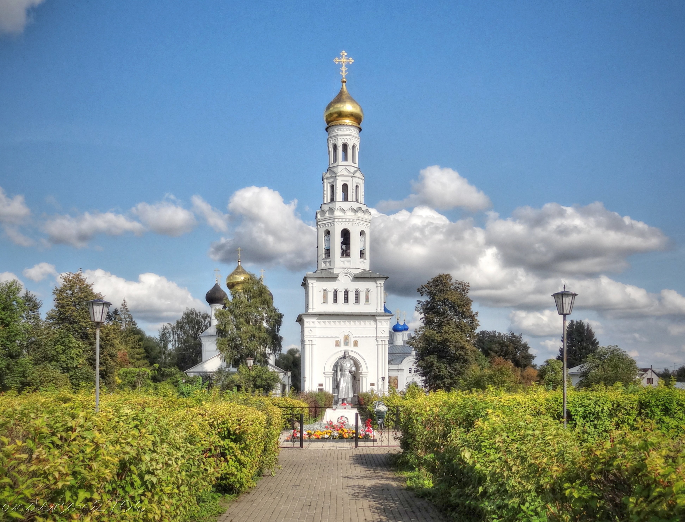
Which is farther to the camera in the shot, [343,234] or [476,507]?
[343,234]

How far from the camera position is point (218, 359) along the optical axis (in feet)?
167

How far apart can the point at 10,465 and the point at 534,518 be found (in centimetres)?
418

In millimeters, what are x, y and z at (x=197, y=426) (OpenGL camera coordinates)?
(-1814, -2063, -7641)

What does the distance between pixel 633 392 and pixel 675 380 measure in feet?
6.85

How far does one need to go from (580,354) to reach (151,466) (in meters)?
68.5

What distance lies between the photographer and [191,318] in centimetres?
6819

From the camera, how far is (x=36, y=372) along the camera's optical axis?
3094 cm

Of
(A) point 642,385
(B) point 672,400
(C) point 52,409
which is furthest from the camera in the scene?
(A) point 642,385

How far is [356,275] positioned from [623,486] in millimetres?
37458

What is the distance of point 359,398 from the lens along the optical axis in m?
34.2

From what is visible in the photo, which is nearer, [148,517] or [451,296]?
[148,517]

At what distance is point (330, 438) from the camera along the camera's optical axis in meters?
19.0

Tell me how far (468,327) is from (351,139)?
1596 cm

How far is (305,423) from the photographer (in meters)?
23.8

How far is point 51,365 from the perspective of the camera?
109 feet

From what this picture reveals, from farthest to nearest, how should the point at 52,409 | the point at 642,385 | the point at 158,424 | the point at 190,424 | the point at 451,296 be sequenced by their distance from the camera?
the point at 451,296, the point at 642,385, the point at 190,424, the point at 158,424, the point at 52,409

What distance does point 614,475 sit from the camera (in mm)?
4246

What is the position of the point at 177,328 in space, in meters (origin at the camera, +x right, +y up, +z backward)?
(-18.36, -7.56, -68.19)

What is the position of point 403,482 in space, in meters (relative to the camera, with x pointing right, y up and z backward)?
(1.09, -3.99, -11.00)

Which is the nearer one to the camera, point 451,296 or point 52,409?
point 52,409

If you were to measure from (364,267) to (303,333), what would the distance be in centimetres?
625

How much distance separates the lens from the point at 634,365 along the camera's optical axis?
3459cm
